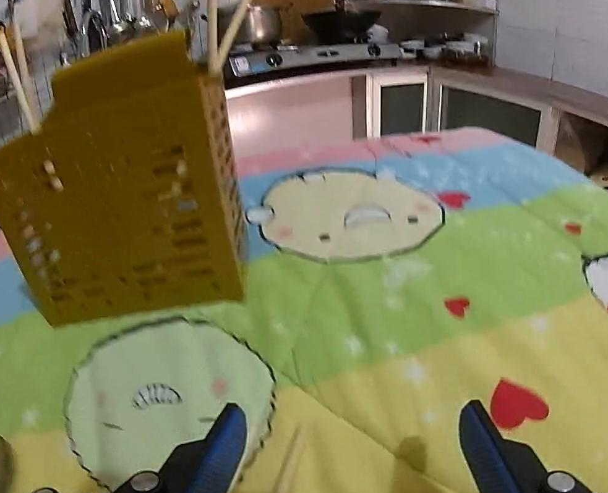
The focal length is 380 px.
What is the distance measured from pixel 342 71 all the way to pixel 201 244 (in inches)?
46.44

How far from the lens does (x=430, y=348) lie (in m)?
0.168

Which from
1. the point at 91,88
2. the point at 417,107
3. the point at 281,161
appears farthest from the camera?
the point at 417,107

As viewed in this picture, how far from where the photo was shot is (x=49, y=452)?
0.138 m

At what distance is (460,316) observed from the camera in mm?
182

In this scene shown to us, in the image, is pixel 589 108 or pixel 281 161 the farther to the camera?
pixel 589 108

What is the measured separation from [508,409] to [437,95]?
1.515 meters

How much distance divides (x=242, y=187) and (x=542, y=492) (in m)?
0.327

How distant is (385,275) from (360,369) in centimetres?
6.9

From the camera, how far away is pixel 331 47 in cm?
122.8

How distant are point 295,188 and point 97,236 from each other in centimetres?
17.7

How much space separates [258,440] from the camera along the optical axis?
0.144 m

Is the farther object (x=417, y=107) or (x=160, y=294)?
(x=417, y=107)

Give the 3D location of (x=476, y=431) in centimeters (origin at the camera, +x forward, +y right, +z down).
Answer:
(8.8, 4.7, 5.0)

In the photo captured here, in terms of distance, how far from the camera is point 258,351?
0.612 ft

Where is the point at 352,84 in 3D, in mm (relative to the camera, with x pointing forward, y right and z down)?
(1311, 160, -601)

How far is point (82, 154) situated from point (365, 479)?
203 mm

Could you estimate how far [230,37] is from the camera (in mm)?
217

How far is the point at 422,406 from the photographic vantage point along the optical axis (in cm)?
14.4

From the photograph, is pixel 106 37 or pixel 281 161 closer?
pixel 281 161

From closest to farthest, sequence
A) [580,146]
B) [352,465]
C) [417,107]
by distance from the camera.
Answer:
[352,465] → [580,146] → [417,107]

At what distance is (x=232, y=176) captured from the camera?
23.9 cm

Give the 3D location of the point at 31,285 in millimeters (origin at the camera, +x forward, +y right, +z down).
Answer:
(210, -186, 18)
